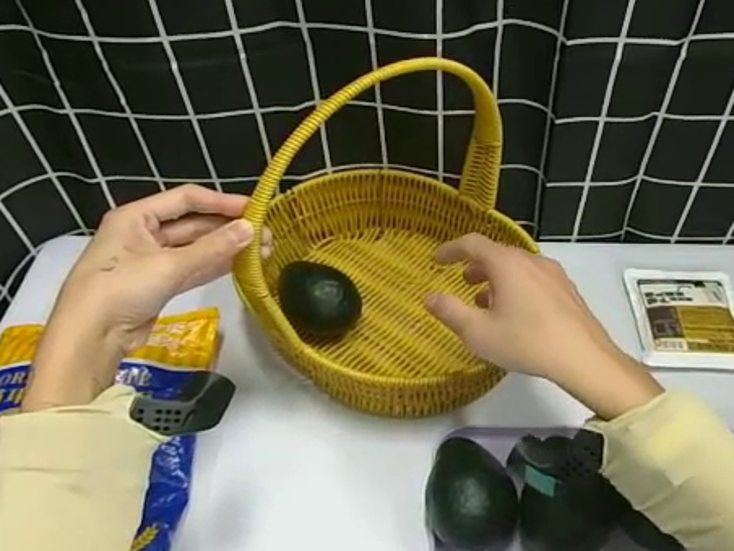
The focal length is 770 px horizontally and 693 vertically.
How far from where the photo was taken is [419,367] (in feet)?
2.156

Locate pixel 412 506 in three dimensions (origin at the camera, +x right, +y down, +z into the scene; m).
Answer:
(0.034, 0.188, 0.585)

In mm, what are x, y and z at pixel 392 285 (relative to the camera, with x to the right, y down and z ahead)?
(24, 10, 713)

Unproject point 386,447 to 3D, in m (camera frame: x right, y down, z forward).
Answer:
(0.016, 0.149, 0.618)

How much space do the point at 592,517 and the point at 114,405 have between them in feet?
0.994

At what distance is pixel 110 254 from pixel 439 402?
281 mm

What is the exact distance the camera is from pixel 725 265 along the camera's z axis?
2.293 ft

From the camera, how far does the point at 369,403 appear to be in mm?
619

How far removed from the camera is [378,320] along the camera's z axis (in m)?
0.684

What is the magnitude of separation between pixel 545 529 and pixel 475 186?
31.3 cm

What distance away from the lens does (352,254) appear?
0.748 meters

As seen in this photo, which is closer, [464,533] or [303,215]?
[464,533]

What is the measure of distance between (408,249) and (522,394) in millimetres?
213

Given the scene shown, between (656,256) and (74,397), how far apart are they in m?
0.524

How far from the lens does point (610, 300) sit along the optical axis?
681mm

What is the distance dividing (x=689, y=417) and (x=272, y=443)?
1.104ft

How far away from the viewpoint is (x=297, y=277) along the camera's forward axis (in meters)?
0.660

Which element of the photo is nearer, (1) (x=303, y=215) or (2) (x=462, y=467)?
(2) (x=462, y=467)

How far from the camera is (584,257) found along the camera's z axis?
2.358ft

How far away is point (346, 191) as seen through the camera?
72.5 centimetres
